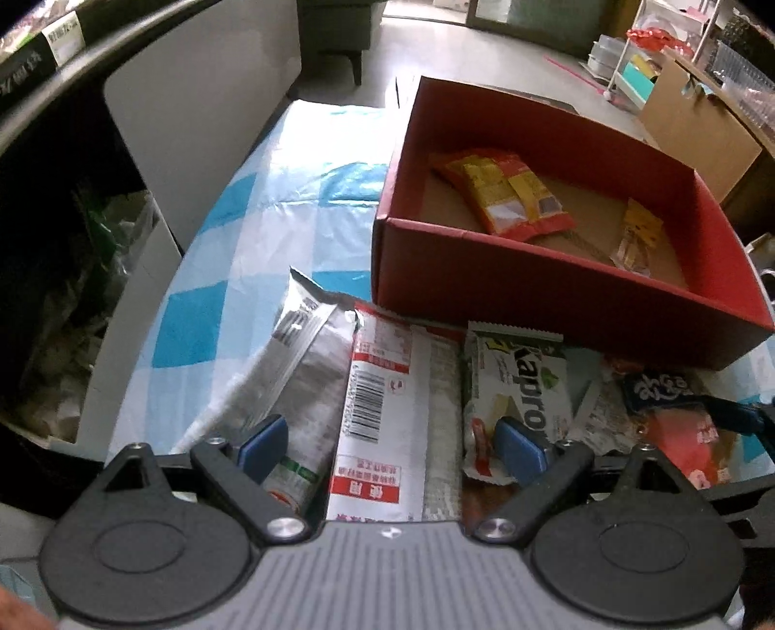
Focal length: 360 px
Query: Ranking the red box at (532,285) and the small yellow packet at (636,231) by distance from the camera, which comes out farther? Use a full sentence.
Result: Given the red box at (532,285) and the small yellow packet at (636,231), the farther one from the lens is the small yellow packet.
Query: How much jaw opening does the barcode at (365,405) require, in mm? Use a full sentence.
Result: To grasp the barcode at (365,405), the gripper must open about 12 millimeters.
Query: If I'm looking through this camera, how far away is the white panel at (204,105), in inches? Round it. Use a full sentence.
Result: Measured from the camera, the white panel at (204,105) is 13 inches away.
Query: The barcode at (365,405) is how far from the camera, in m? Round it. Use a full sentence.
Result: Looking through the camera, the barcode at (365,405) is about 0.15 meters away.
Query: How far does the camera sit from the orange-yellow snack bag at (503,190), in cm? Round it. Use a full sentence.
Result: From the lens, the orange-yellow snack bag at (503,190) is about 23 centimeters away.
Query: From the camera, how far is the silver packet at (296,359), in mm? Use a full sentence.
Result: The range from the camera to the silver packet at (296,359) is 155 millimeters.
